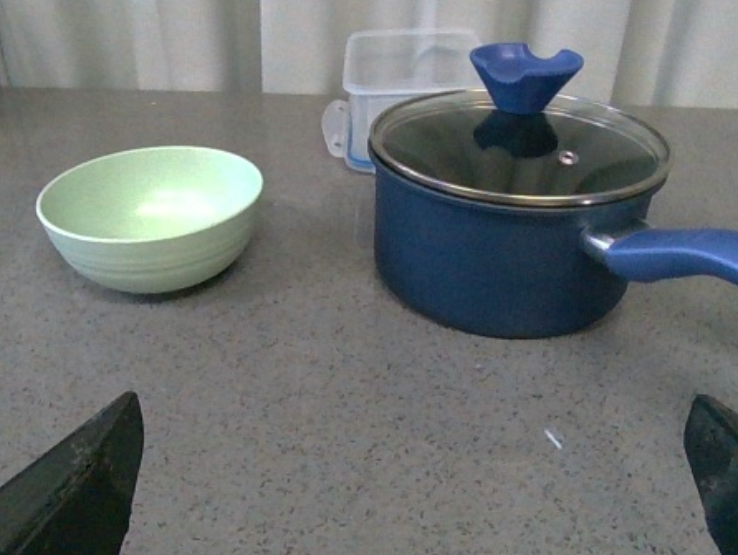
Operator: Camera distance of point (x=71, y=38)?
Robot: The camera is separated from point (x=71, y=38) by 73.3 centimetres.
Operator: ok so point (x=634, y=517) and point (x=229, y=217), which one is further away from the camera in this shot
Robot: From the camera's viewpoint, the farther of point (x=634, y=517) and point (x=229, y=217) is point (x=229, y=217).
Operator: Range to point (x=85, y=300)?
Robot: Point (x=85, y=300) has a depth from the camera of 39.0 centimetres.
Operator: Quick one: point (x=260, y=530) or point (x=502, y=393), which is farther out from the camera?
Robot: When point (x=502, y=393) and point (x=260, y=530) are compared by camera distance, the farther is point (x=502, y=393).
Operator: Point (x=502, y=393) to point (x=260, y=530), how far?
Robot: In the real scene, point (x=502, y=393) and point (x=260, y=530) are separated by 13.5 centimetres, point to point.
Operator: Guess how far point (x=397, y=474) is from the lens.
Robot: Relative to the camera, point (x=397, y=474) sits at a depth of 28.3 centimetres.
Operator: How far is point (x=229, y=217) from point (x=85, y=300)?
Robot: From point (x=229, y=217) to point (x=85, y=300) it is 10.8 centimetres.
